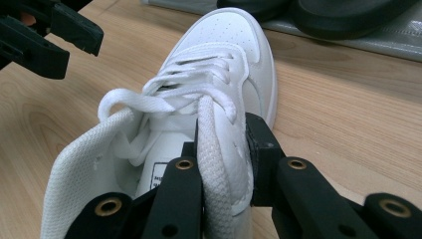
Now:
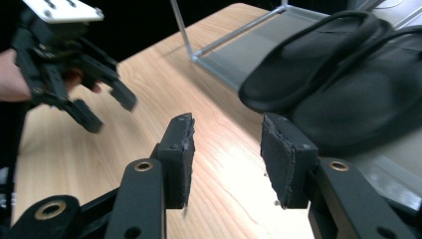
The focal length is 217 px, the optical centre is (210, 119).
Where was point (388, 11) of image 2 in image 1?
out of view
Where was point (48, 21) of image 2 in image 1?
out of view
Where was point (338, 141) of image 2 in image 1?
[366, 11]
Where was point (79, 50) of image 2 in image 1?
out of view
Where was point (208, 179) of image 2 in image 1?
hidden
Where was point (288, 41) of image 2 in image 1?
out of view
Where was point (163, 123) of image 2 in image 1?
[132, 75]
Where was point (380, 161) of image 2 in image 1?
[411, 28]
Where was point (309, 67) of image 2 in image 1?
out of view
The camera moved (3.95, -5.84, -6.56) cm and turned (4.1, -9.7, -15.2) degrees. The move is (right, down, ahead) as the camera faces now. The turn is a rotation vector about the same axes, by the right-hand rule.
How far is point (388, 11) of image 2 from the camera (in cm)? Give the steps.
Match in image 1: out of view, so can't triangulate
Estimated depth ≈ 39.9 cm
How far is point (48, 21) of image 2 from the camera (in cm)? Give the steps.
Match in image 1: out of view, so can't triangulate
Estimated depth ≈ 20.5 cm
